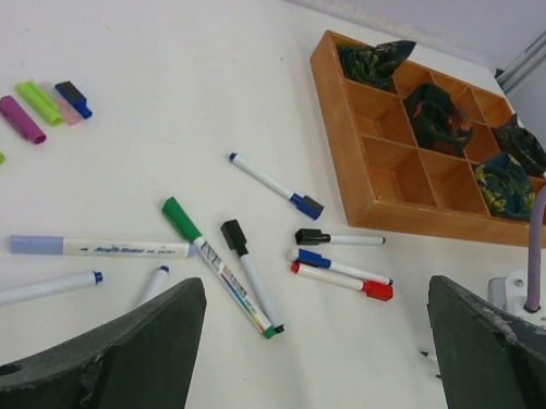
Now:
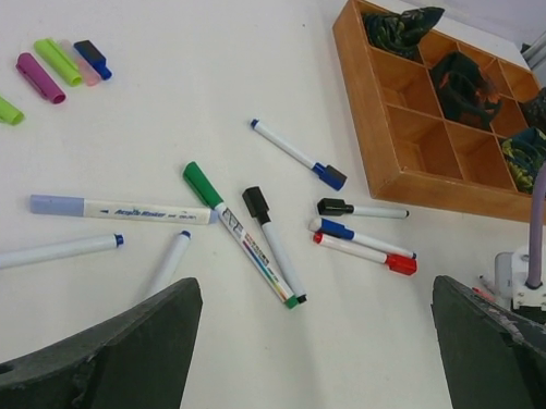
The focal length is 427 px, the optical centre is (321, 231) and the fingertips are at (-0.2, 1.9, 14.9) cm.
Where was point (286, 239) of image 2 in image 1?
[264, 270]
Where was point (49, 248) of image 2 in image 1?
[28, 288]
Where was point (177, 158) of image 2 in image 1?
[156, 194]
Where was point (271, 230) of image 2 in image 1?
[249, 261]
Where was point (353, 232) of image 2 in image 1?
[330, 261]
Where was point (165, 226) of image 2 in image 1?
[143, 262]
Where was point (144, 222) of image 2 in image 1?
[123, 258]
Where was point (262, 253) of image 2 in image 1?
[240, 285]
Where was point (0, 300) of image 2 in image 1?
out of view
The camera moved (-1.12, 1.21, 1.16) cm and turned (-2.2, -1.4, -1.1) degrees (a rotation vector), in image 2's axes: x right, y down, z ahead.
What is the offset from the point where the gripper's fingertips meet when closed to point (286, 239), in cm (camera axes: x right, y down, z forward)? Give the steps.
In image 1: (264, 270)
Lens distortion: small, but the shift is too small to rely on once the turn is undone
Depth ≈ 35.8 cm
Right of the camera = (x − centre x) × depth ÷ focal length = (286 − 321) × 35.8 ÷ 427 = -2.9 cm
Down from the camera = (y − centre y) × depth ÷ focal length = (239 − 231) × 35.8 ÷ 427 = 0.7 cm
Offset = (right, down, depth) − fingertips = (-2.9, 0.7, 35.8) − (-0.2, 1.9, 14.9) = (-2.7, -1.2, 20.9) cm
Would closing now pinch that exact spot? no
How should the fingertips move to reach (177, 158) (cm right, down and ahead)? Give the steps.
In image 1: (156, 194)
Lens distortion: small
Without the rotation = (156, 194) rotated by (2.2, 1.4, 1.1) degrees = (168, 175)
Disparity in y = 175 − 158 = 17 px
Pixels from centre = 175 − 231 = -56 px
Depth = (focal length × move down − pixels from centre × move ahead) ÷ disparity = (427 × 1.21 − (-56) × 1.16) ÷ 17 = (516.67 − (-64.96)) ÷ 17 = 581.63 ÷ 17 = 34.2 cm
Right of the camera ≈ -11.6 cm
Down from the camera ≈ -6.0 cm
Offset = (right, down, depth) − fingertips = (-11.6, -6.0, 34.2) − (-0.2, 1.9, 14.9) = (-11.4, -7.9, 19.3) cm
Would closing now pinch that exact spot? no
